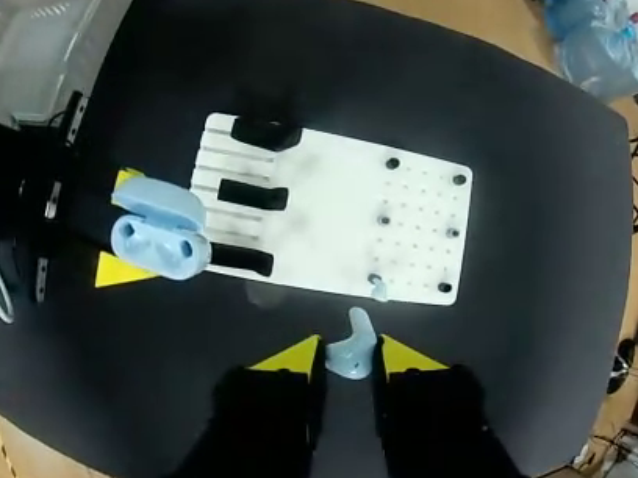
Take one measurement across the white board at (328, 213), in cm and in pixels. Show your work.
Actual size ≈ 15.6 cm
Opposite edges: (315, 289), (342, 137)
Apparent size = √((342 − 315)² + (289 − 137)²) = 154 px
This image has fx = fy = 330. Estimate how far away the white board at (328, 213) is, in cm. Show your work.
Distance = focal length × actual size ÷ apparent size = 330 × 15.6 ÷ 154 = 33.4 cm
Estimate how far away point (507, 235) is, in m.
0.38
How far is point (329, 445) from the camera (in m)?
0.32
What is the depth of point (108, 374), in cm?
26.0
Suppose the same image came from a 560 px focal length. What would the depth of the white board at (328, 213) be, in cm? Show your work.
Distance = focal length × actual size ÷ apparent size = 560 × 15.6 ÷ 154 = 56.7 cm
